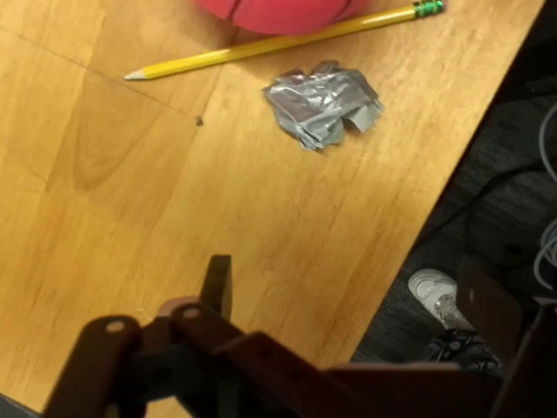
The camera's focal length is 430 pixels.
<question>To switch this shot from landscape to portrait, suppose you rotate it a quarter turn to the right, clockwise. Would the yellow pencil @ (213, 56) then sit above or below the crumpled silver wad @ (322, 104)?</question>
<answer>Above.</answer>
<question>Suppose the crumpled silver wad @ (322, 104) leans over sideways onto the yellow pencil @ (213, 56). Which side of the crumpled silver wad @ (322, 104) should be propped, right or left, camera's view?</question>
<answer>Left.</answer>
